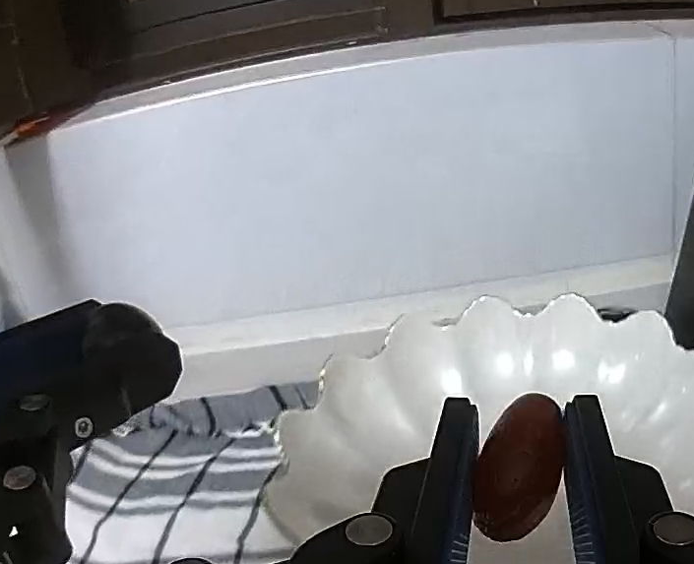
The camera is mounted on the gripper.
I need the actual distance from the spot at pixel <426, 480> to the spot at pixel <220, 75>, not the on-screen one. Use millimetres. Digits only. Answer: 429
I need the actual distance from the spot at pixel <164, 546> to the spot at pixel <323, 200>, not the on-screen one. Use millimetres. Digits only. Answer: 278
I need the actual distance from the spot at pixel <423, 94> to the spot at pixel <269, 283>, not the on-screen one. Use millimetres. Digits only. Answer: 195
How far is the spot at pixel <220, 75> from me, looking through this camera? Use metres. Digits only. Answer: 0.457
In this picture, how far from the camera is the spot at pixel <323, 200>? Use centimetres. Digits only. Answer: 46.1
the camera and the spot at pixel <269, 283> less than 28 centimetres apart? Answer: No
